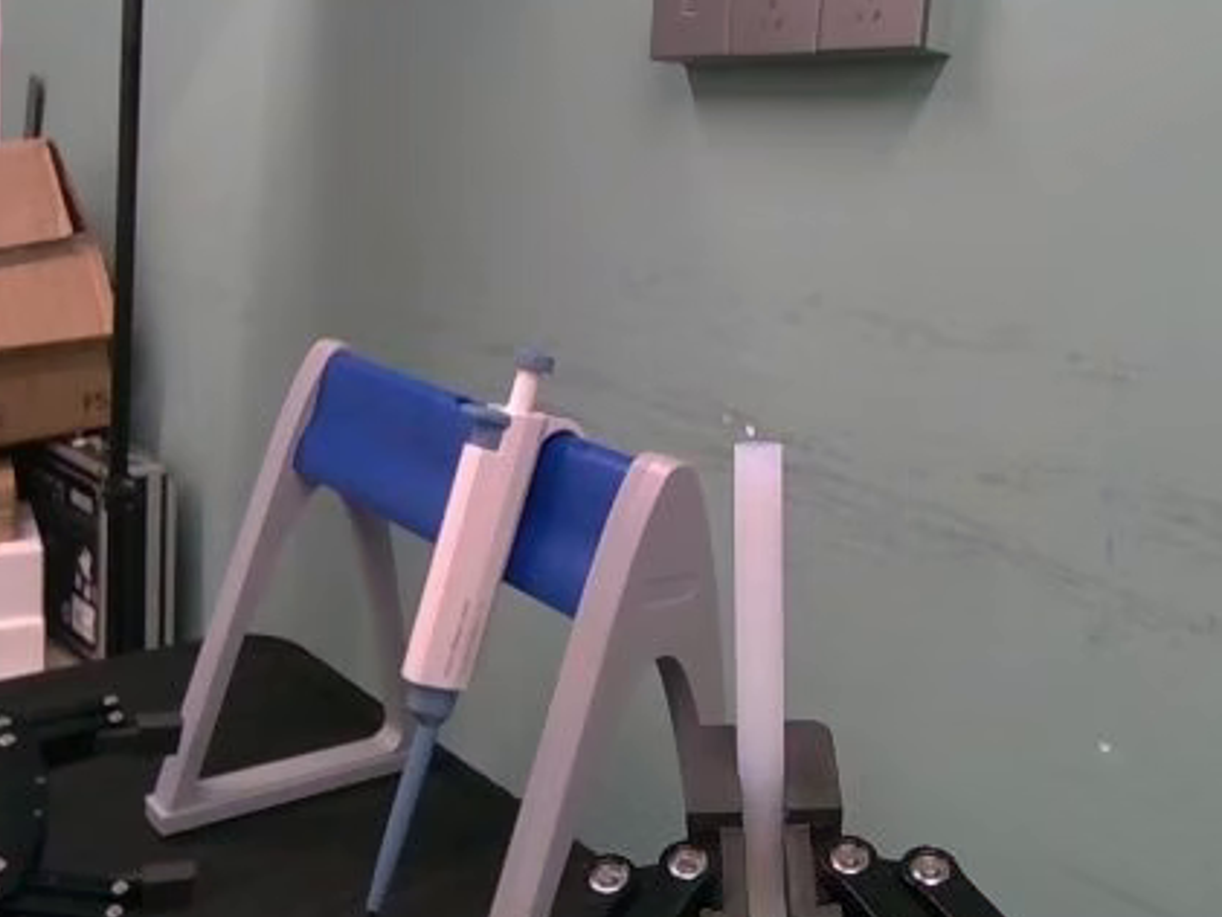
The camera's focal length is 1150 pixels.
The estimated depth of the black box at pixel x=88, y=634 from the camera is 1666 mm.
